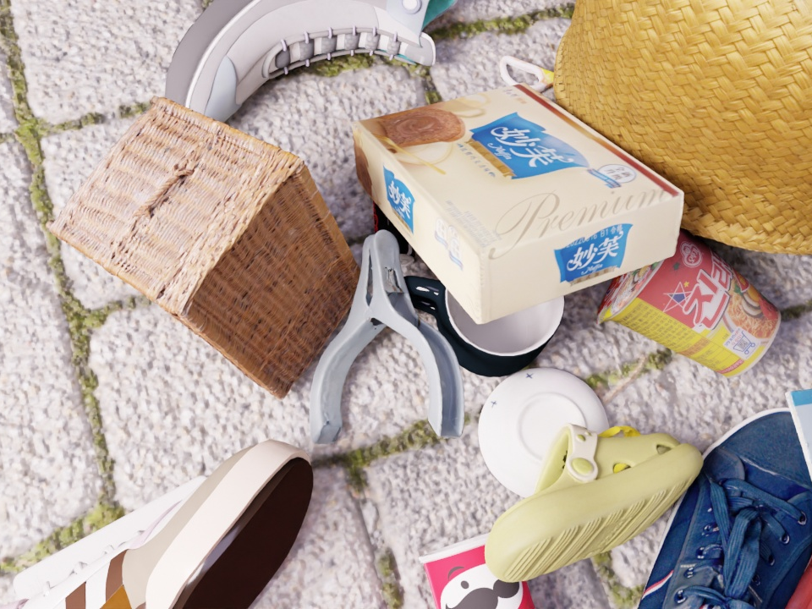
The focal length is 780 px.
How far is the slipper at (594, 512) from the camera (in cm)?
54.2
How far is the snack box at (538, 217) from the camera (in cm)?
55.2
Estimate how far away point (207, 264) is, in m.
0.469
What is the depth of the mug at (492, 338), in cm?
58.2
